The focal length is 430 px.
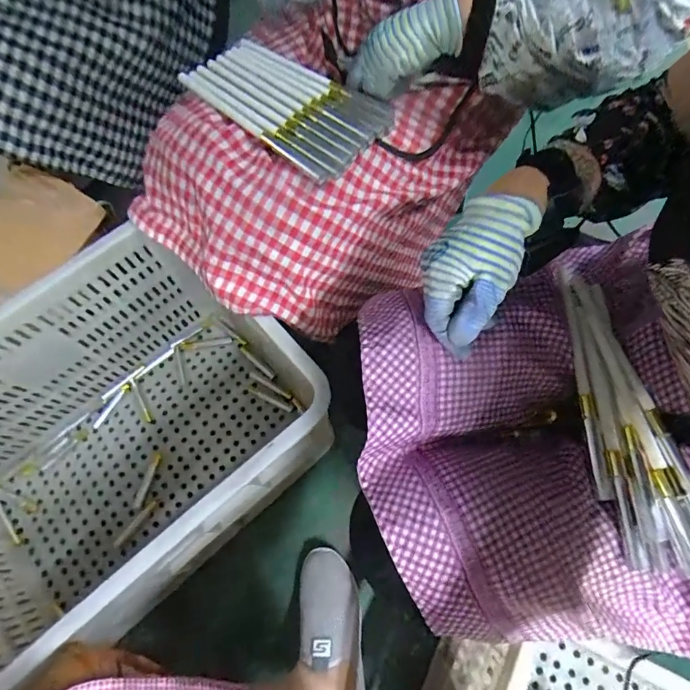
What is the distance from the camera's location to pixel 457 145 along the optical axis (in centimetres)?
54.4

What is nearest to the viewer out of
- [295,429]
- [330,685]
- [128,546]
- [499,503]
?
[499,503]

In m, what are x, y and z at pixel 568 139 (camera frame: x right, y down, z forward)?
(0.186, -0.171, 0.358)

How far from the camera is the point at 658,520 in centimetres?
33.1

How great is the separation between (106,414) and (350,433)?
1.437ft

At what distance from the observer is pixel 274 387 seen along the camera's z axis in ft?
2.518

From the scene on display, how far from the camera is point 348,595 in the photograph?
626 millimetres

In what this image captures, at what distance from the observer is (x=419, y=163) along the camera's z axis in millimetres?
529

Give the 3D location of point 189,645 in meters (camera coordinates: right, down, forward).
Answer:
(-0.233, 0.450, 0.644)

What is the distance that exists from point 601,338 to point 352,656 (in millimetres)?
527

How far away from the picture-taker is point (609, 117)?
0.353 meters

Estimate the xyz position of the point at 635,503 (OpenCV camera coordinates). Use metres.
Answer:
(0.229, 0.125, 0.339)

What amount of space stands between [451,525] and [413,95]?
1.563 feet

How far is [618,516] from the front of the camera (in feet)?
1.109

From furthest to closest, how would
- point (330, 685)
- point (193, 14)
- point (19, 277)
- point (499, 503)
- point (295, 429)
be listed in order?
point (193, 14)
point (19, 277)
point (330, 685)
point (295, 429)
point (499, 503)

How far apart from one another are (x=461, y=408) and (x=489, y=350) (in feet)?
0.181

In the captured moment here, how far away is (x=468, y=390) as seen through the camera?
363mm

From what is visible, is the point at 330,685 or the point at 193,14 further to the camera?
the point at 193,14

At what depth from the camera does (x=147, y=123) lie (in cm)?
72.4

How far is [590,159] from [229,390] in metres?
0.630

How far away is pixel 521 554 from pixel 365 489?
0.135m

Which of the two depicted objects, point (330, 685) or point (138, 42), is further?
point (138, 42)

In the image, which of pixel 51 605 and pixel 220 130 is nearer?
pixel 220 130
